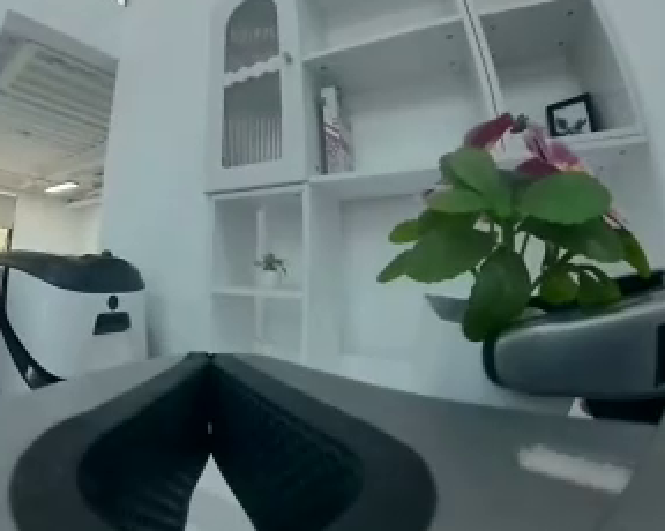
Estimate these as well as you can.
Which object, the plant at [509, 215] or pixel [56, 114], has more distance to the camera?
As for the plant at [509, 215] and pixel [56, 114], the farther away is pixel [56, 114].
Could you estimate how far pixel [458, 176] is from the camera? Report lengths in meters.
From the viewpoint of this photo, pixel [458, 176] is 0.149 metres away.
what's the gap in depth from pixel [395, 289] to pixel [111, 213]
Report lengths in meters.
Along the optical axis, pixel [111, 213] lies beyond pixel [395, 289] by 0.540 metres.
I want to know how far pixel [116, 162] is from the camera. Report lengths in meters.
Seen from the camera, pixel [116, 162] lies at a depth of 1.538 metres.
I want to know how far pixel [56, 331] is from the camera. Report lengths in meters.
In this image, the depth of pixel [56, 331] is roughly 0.862 metres.
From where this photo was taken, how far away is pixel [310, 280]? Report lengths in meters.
The estimated depth of pixel [310, 280] from the camera is 0.782 metres.
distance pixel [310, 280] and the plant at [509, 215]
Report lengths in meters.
Measured point to point, pixel [310, 280] and the plant at [509, 215] are 0.656 metres apart.
